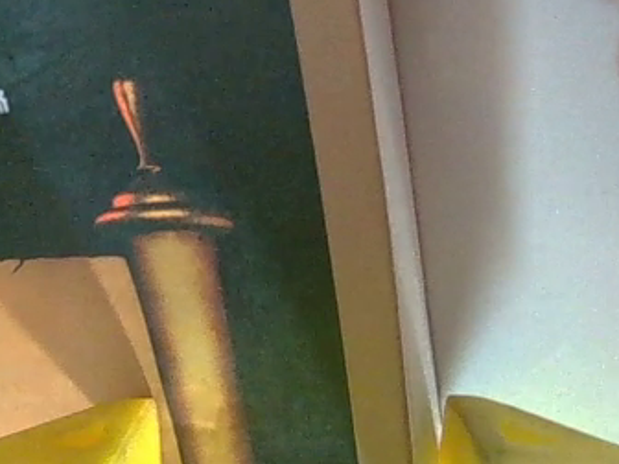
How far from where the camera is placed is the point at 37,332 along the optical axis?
91mm

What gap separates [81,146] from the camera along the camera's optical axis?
78 mm

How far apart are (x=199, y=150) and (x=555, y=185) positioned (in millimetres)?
40

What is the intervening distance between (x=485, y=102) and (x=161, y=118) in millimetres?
36

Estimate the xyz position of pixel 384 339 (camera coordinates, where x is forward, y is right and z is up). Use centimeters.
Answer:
(7.6, 0.8, -1.1)

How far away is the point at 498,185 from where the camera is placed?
8.5 centimetres

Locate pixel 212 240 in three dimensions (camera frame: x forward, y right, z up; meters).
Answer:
(0.077, -0.010, -0.001)

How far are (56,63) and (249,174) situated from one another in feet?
0.078

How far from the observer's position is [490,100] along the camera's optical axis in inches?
3.20

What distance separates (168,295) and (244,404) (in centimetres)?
1.5

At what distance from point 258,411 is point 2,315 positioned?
0.116 ft

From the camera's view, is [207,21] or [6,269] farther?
[6,269]

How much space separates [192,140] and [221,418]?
34mm

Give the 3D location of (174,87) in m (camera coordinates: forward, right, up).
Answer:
(0.072, -0.014, 0.015)

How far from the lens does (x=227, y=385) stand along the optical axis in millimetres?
84

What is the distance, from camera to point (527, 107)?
0.264ft

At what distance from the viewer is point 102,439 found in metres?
0.080

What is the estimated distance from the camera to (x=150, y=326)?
8.4 cm

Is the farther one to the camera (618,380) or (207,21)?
(618,380)

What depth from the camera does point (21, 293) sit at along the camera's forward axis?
0.089 m
